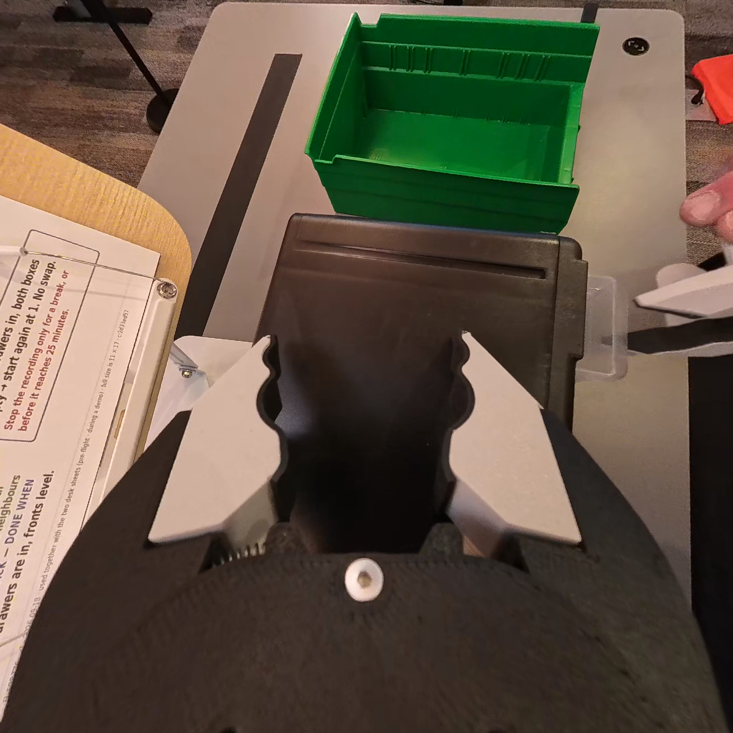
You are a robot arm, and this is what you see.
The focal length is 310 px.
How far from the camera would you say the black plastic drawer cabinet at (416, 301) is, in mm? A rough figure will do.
156
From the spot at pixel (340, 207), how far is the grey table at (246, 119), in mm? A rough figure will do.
244
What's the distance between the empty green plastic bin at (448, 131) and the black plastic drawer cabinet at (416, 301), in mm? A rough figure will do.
426
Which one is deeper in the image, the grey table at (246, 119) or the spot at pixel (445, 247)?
grey table at (246, 119)
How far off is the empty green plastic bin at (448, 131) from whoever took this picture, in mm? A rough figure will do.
440
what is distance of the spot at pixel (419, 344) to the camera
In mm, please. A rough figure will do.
151
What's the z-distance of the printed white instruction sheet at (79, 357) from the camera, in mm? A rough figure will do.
196
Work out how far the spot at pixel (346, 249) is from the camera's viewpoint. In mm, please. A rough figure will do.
167
